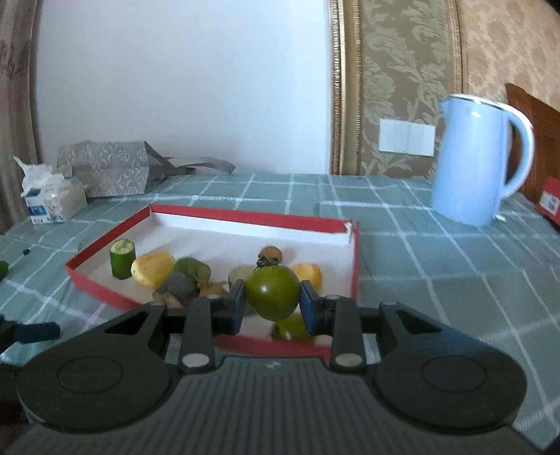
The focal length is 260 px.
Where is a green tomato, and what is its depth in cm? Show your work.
Pixel: (272, 292)
Opposite edges: (253, 271), (294, 311)
Size in pixels = sqrt((294 - 253)^2 + (311 - 271)^2) = 57 px
True size: about 3.0 cm
Distance from the camera = focal length * true size / size in pixels = 260 * 3.0 / 57 = 13.7 cm
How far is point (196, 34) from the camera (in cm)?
62.6
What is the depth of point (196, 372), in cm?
5.3
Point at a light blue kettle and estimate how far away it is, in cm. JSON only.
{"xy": [472, 161], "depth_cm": 35.5}
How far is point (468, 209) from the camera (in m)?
0.38
